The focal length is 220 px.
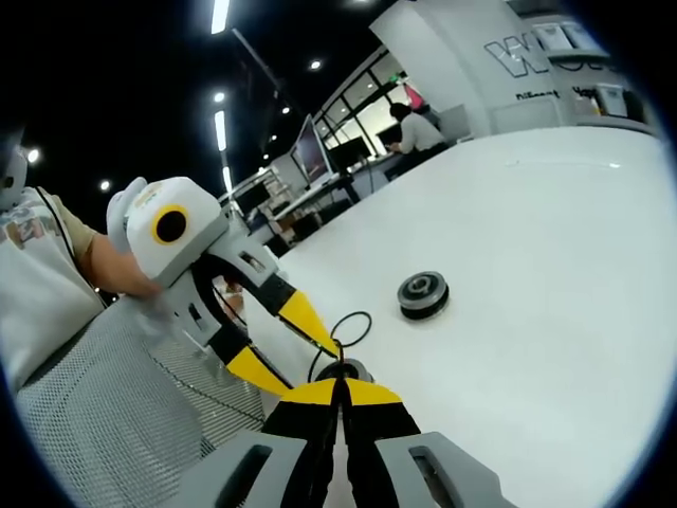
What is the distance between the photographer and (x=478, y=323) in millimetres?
133

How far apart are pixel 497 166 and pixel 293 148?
193.26 inches

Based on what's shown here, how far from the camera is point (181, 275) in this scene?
0.445 ft

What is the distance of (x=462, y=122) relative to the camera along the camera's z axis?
153.7 cm

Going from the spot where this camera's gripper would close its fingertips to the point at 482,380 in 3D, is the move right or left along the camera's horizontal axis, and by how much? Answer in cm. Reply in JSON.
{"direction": "right", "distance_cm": 7.7}

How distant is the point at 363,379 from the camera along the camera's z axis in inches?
5.12

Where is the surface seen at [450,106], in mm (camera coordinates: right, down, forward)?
(1032, -1538, 1522)

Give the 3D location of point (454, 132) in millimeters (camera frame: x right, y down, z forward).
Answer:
(1096, -1316, 1678)

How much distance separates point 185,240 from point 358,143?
2.577 meters

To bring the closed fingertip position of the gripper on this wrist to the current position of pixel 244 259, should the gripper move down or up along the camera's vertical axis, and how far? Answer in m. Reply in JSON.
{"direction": "up", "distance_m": 0.068}

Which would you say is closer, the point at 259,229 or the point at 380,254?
the point at 380,254

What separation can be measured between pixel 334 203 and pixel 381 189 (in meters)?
1.747

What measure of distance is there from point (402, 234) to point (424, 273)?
149mm

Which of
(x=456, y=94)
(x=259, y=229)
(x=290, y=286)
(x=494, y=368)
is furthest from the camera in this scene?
(x=259, y=229)

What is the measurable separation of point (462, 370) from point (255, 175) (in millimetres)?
4959

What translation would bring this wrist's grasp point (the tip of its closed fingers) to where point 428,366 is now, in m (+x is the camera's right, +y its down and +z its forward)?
(0.053, 0.003, 0.003)

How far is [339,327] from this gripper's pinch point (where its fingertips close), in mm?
91

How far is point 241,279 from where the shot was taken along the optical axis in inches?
6.09

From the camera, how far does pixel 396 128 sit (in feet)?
8.191

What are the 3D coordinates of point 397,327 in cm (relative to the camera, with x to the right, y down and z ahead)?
(4.6, 4.9, 17.5)

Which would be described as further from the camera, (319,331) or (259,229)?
(259,229)

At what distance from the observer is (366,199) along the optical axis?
2.285 ft

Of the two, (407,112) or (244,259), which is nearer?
(244,259)

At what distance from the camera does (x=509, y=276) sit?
0.146 m

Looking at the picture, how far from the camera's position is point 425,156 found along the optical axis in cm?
174.0

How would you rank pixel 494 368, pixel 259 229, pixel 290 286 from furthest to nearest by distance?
pixel 259 229, pixel 290 286, pixel 494 368

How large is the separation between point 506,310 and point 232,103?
326.6 cm
